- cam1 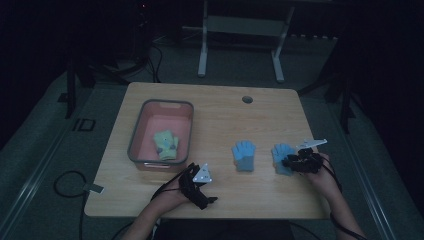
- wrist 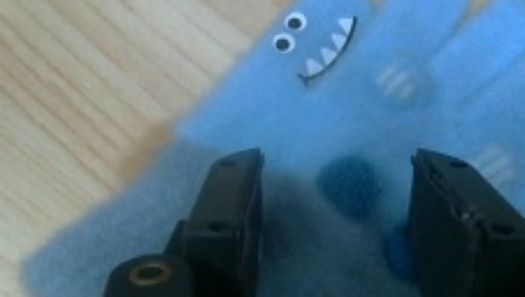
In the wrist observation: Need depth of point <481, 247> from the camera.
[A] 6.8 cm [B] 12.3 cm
A
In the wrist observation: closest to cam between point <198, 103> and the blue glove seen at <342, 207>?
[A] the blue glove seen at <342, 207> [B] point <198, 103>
A
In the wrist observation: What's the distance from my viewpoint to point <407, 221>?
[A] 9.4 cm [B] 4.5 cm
A
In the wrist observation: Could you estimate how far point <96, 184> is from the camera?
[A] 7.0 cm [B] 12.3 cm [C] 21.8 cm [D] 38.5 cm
B
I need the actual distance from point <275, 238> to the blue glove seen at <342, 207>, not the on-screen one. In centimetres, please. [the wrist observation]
1.4 cm
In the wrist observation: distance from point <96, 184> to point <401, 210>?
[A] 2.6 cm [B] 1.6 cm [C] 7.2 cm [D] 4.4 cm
C
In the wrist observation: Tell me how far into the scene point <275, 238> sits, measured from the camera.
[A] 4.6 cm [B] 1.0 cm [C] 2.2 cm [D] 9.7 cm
D
